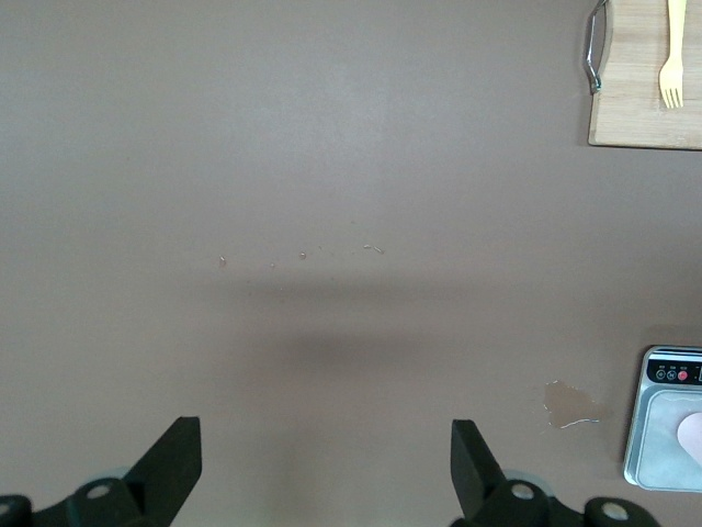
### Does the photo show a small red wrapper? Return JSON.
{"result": false}

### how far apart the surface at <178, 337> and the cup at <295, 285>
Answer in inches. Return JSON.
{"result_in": null}

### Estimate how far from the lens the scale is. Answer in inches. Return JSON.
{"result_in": 21.8}

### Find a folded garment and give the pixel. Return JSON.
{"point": null}

